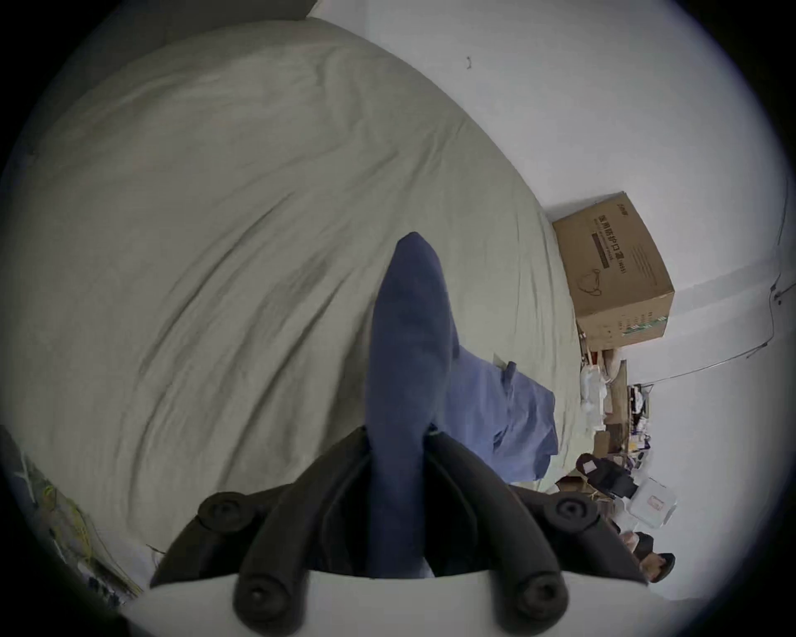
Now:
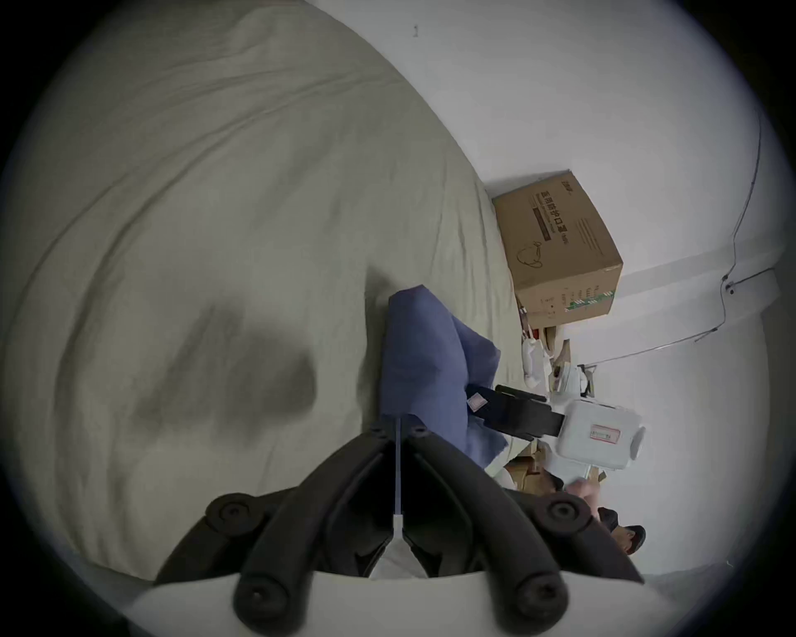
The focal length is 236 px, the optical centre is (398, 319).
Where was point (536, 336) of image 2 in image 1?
[595, 360]
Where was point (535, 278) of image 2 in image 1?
[595, 306]
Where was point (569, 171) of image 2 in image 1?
[623, 192]
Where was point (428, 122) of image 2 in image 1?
[495, 164]
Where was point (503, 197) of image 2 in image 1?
[563, 221]
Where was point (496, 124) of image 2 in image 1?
[553, 152]
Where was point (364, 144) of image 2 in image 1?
[461, 227]
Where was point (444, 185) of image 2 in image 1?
[517, 237]
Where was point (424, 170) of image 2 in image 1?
[501, 230]
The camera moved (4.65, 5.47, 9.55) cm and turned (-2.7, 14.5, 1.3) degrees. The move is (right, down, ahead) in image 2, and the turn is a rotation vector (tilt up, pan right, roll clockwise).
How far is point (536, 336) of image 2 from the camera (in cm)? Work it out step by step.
Same point in image 1: (595, 360)
Lens distortion: too large to triangulate
Estimated depth ~ 123.7 cm
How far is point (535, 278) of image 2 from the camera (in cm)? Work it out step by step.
Same point in image 1: (595, 306)
Lens distortion: too large to triangulate
Estimated depth ~ 84.5 cm
